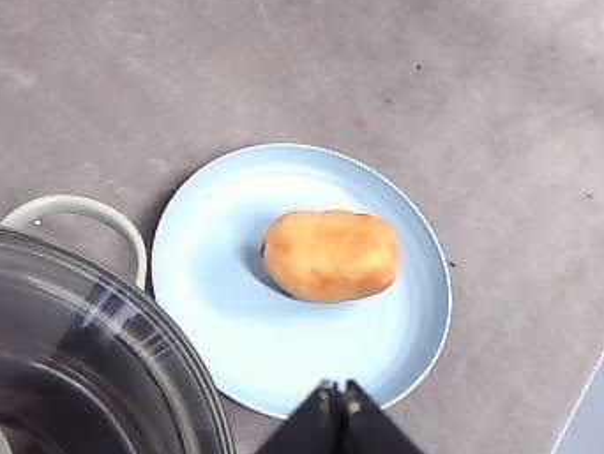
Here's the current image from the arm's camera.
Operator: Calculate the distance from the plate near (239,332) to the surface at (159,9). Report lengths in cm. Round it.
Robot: around 27 centimeters
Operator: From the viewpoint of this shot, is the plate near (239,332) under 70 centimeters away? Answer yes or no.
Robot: yes
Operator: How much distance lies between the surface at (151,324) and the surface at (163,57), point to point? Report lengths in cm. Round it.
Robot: around 30 centimeters
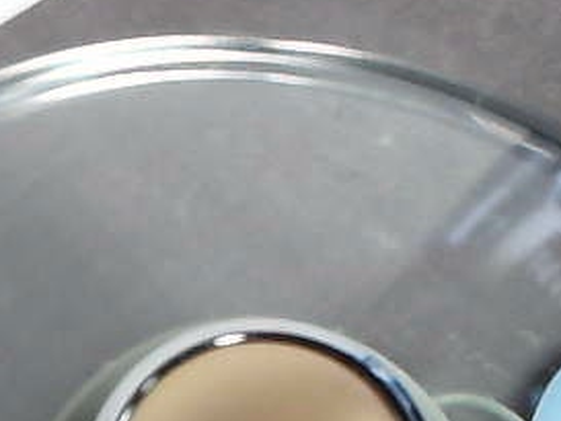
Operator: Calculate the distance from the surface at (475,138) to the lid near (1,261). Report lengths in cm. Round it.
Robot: around 37 centimeters
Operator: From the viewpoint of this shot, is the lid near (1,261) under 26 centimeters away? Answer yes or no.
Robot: no
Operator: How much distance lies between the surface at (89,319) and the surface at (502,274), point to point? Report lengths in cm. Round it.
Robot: around 24 centimeters
